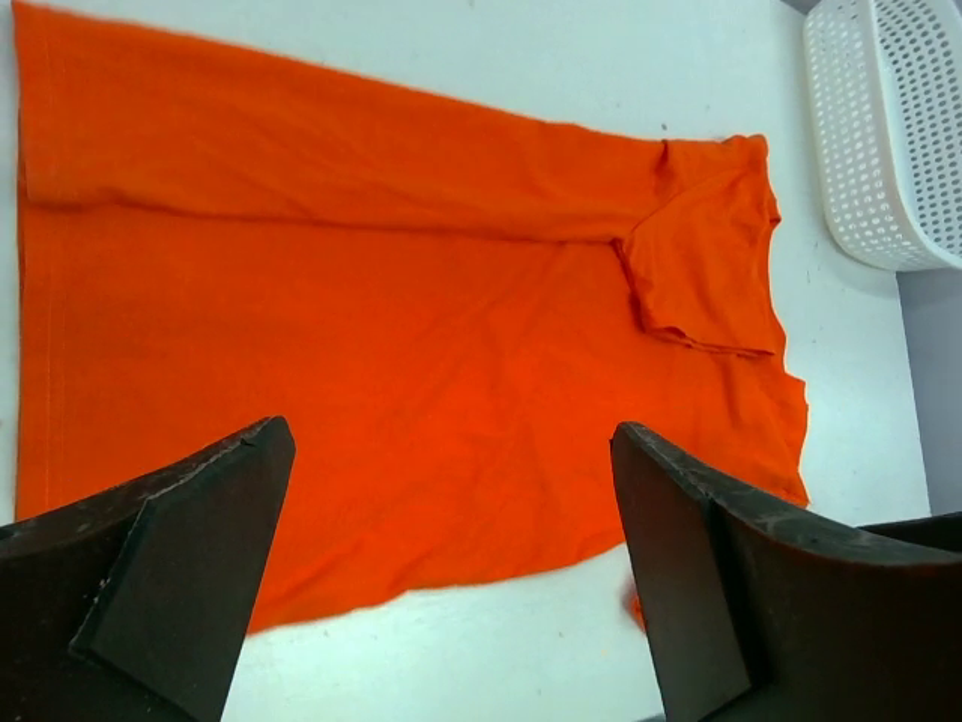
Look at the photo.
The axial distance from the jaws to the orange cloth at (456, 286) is 0.21 m.
